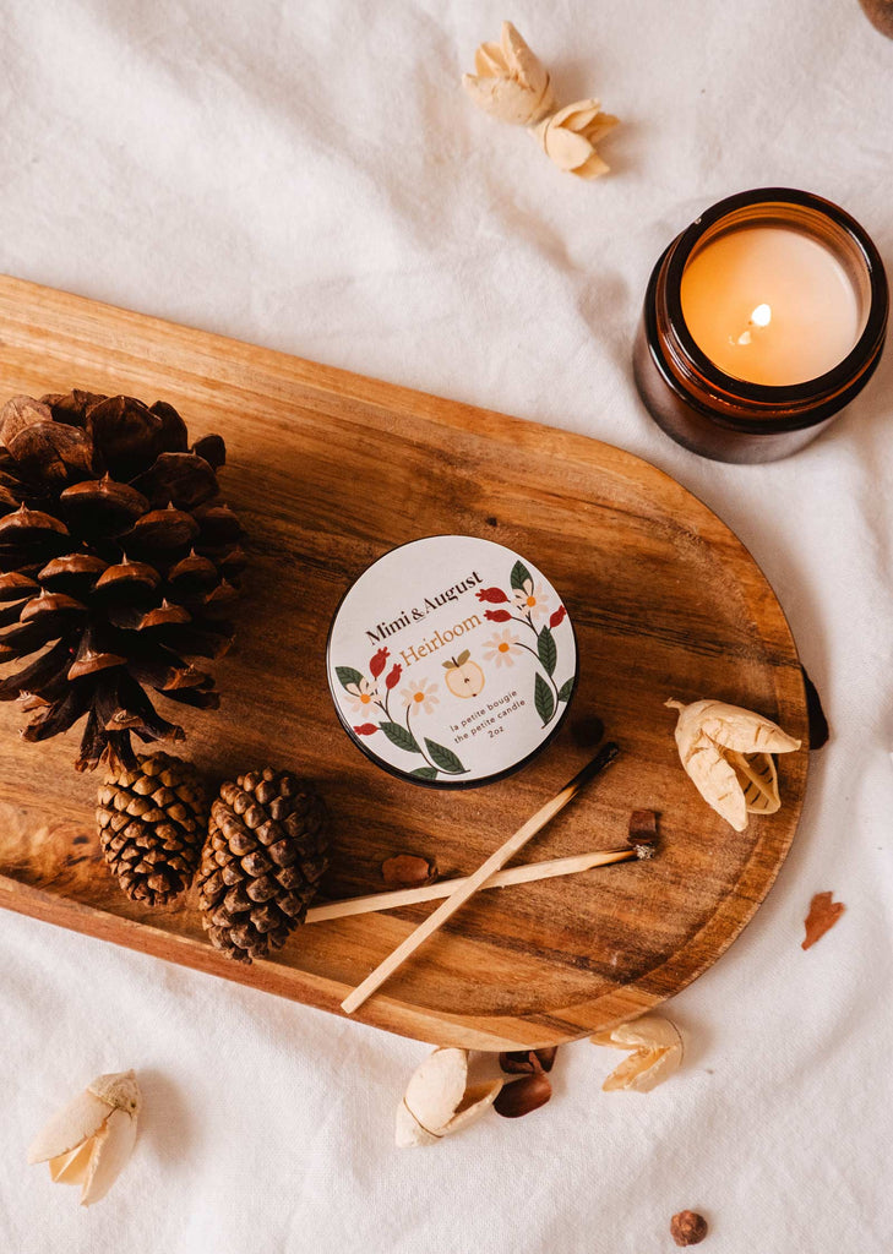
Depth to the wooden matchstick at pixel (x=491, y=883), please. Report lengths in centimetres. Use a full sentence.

The wooden matchstick at pixel (x=491, y=883) lies at roughly 33 centimetres from the camera.

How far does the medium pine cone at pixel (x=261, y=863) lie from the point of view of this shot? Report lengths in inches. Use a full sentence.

In this image, the depth of the medium pine cone at pixel (x=261, y=863) is roughly 12 inches.

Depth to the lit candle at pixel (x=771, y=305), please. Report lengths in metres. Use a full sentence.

The lit candle at pixel (x=771, y=305) has a depth from the camera of 0.34 metres.

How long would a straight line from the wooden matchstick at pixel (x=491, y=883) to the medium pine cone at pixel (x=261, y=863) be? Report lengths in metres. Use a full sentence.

The distance separating the wooden matchstick at pixel (x=491, y=883) and the medium pine cone at pixel (x=261, y=863) is roughly 0.06 metres.

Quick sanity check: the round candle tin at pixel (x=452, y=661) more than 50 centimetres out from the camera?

No.

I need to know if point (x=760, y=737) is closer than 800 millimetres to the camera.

Yes.

